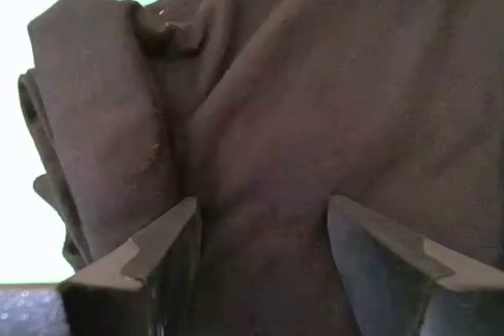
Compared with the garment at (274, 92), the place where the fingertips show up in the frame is lower.
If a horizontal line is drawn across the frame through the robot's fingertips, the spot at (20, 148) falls above it.
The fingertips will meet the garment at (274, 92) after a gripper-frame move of 0.5cm right, 3.7cm up and 2.5cm forward.
